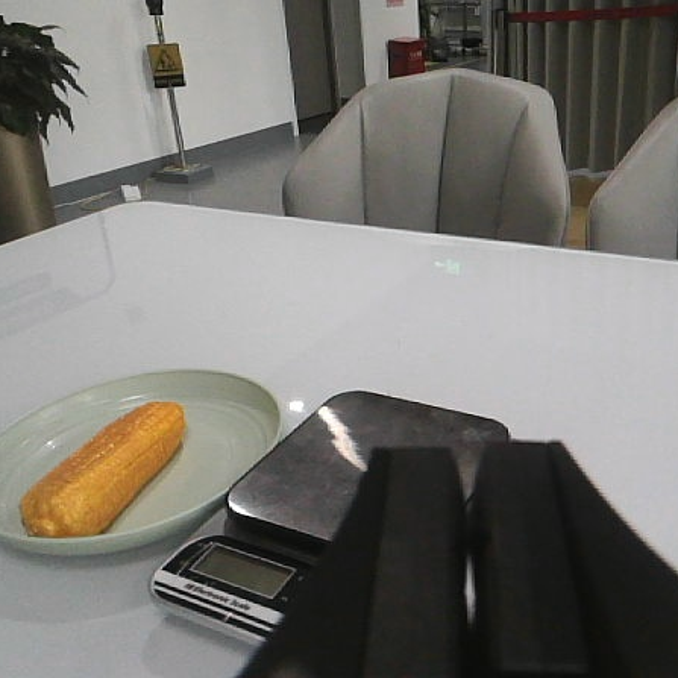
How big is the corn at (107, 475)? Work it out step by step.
Actual span ≈ 12.1 cm
Opposite edges: (35, 535), (184, 413)
Apparent span = √((184 - 35)² + (535 - 413)²) = 193 px
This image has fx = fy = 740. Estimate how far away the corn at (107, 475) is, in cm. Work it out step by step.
Depth = focal length × actual span / apparent span = 740 × 12.1 / 193 = 46.4 cm
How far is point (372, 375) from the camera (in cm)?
64.3
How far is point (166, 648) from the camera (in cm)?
38.3
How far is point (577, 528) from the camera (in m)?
0.085
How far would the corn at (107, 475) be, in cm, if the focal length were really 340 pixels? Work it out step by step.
Depth = focal length × actual span / apparent span = 340 × 12.1 / 193 = 21.3 cm
